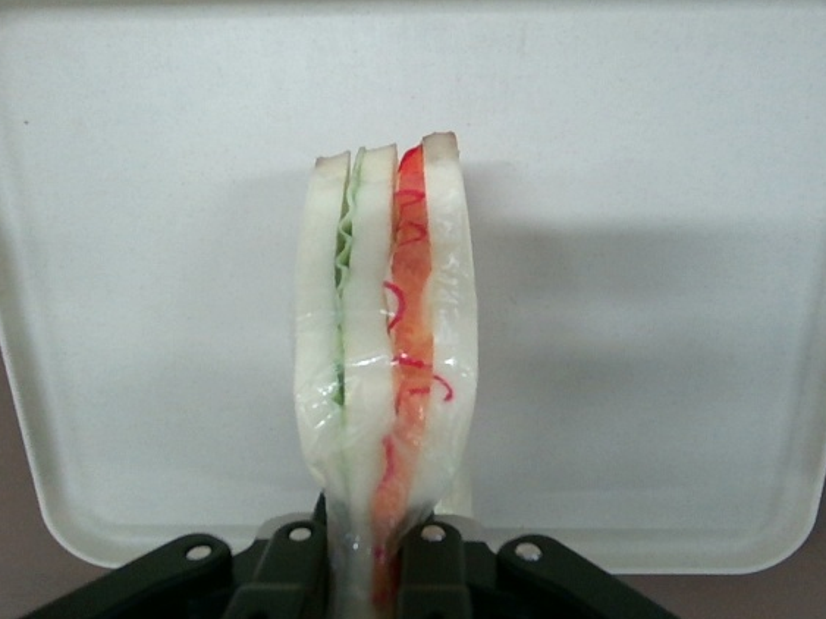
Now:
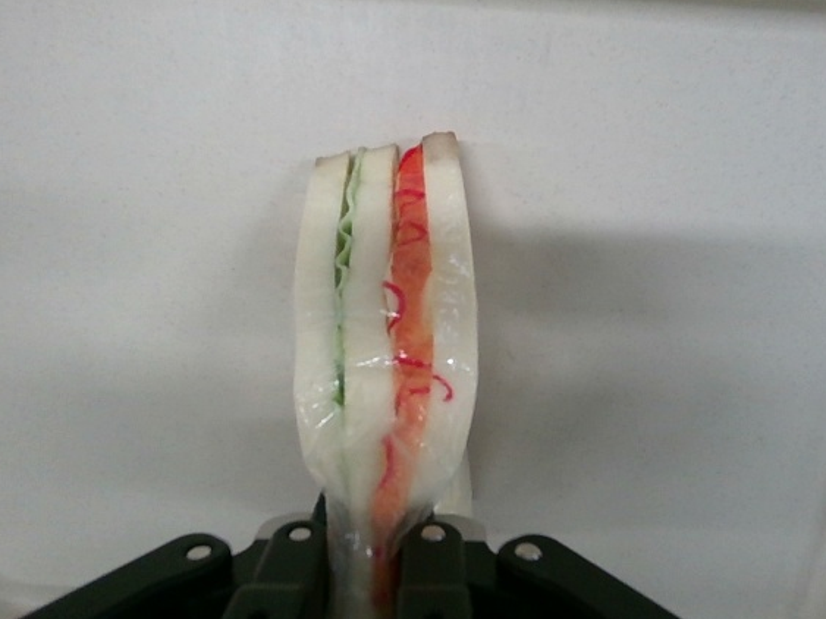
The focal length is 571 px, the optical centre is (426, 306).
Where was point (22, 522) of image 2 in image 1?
[115, 472]
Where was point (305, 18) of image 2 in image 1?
[324, 33]
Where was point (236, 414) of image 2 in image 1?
[287, 367]
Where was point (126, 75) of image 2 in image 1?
[183, 91]
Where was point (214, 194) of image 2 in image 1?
[259, 183]
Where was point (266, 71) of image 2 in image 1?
[295, 78]
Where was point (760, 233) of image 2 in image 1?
[714, 181]
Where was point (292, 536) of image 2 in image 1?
on the gripper
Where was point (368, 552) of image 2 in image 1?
moved
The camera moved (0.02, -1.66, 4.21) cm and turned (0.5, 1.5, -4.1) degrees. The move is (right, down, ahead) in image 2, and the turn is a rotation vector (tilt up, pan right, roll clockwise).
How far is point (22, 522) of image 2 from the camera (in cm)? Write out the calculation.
Same point in image 1: (115, 472)
Lens distortion: small
With the camera's turn undone = (115, 472) rotated by (-0.5, -1.5, 4.1) degrees = (83, 456)
Parallax in y = 456 - 522 = -66 px
Pixels from centre = 456 - 306 = 150 px
Depth = (focal length × move down - pixels from centre × move ahead) / parallax = (571 × (-1.66) - 150 × 4.21) / (-66) = (-947.86 - 631.5) / (-66) = -1579.36 / (-66) = 23.9 cm
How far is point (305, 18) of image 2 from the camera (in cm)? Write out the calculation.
Same point in image 1: (324, 33)
Lens distortion: small
With the camera's turn undone = (324, 33) rotated by (-0.5, -1.5, 4.1) degrees = (329, 31)
Parallax in x = 329 - 305 = 24 px
Pixels from centre = 329 - 426 = -97 px
Depth = (focal length × move right - pixels from centre × move ahead) / parallax = (571 × 0.02 - (-97) × 4.21) / 24 = (11.42 - (-408.37)) / 24 = 419.79 / 24 = 17.5 cm
